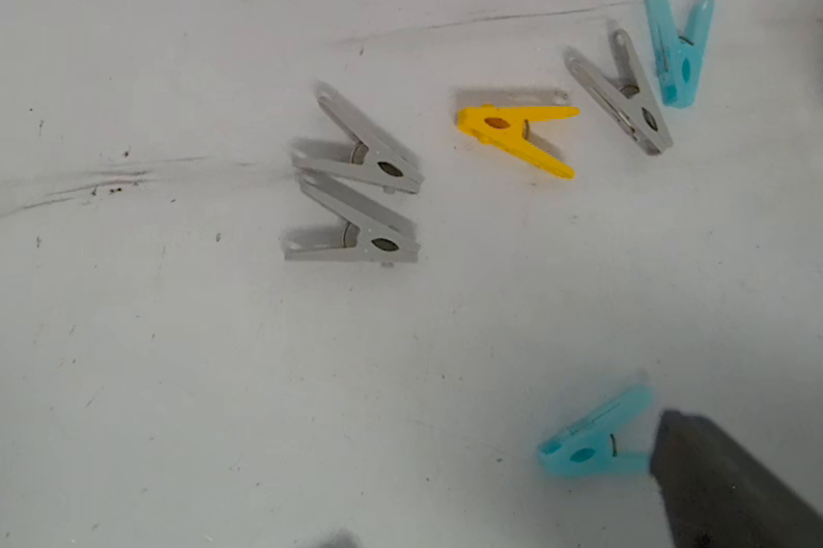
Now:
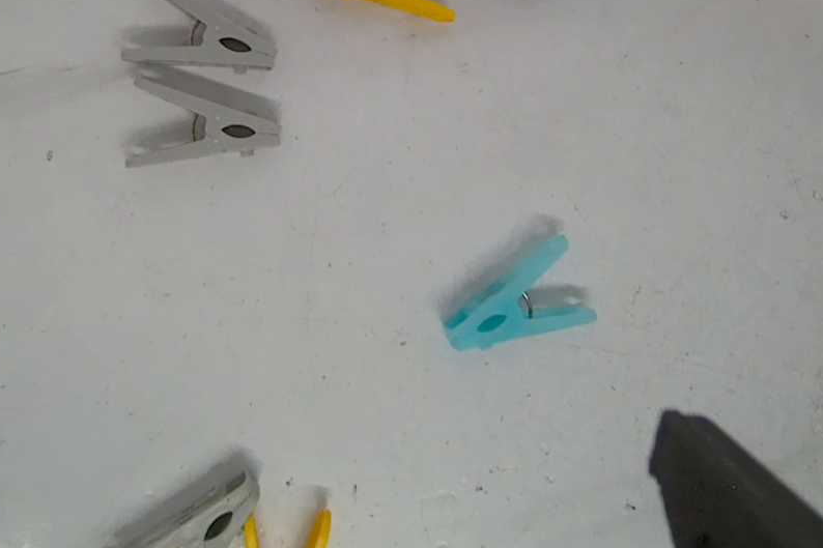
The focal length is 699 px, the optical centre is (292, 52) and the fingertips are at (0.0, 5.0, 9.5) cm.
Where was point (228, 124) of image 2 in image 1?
[377, 237]
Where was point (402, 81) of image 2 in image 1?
[521, 223]
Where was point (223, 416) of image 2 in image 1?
[336, 501]
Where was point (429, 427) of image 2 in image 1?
[515, 543]
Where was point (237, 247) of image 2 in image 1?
[367, 347]
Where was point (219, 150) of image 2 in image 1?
[364, 258]
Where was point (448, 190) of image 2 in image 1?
[551, 326]
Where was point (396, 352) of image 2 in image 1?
[492, 467]
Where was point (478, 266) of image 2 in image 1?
[571, 400]
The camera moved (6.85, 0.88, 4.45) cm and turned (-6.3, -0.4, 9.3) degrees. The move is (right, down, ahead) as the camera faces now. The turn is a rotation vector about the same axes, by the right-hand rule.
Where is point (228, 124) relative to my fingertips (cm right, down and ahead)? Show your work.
Same point in image 1: (377, 237)
Lens distortion: small
Without the rotation = (377, 237) rotated by (6.3, 0.4, -9.3) degrees = (402, 141)
Disparity in x = 402 − 228 = 174 px
Pixels from centre = 402 − 292 = 110 px
Depth = (focal length × move right − pixels from centre × move ahead) ÷ disparity = (699 × 6.85 − 110 × 4.45) ÷ 174 = (4788.15 − 489.5) ÷ 174 = 4298.65 ÷ 174 = 24.7 cm
Right of the camera ≈ -2.2 cm
Down from the camera ≈ 2.4 cm
Offset = (right, down, depth) − fingertips = (-2.2, 2.4, 24.7) − (0.0, 5.0, 9.5) = (-2.2, -2.6, 15.2) cm
Between the fingers? no
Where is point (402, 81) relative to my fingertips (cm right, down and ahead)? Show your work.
Same point in image 1: (521, 223)
Lens distortion: small
Without the rotation = (521, 223) rotated by (6.3, 0.4, -9.3) degrees = (540, 105)
Disparity in x = 540 − 402 = 138 px
Pixels from centre = 540 − 292 = 248 px
Depth = (focal length × move right − pixels from centre × move ahead) ÷ disparity = (699 × 6.85 − 248 × 4.45) ÷ 138 = (4788.15 − 1103.6) ÷ 138 = 3684.55 ÷ 138 = 26.7 cm
Right of the camera = (x − centre x) × depth ÷ focal length = (402 − 292) × 26.7 ÷ 699 = 4.2 cm
Down from the camera = (y − centre y) × depth ÷ focal length = (81 − 52) × 26.7 ÷ 699 = 1.1 cm
Offset = (right, down, depth) − fingertips = (4.2, 1.1, 26.7) − (0.0, 5.0, 9.5) = (4.2, -3.9, 17.2) cm
Between the fingers? no
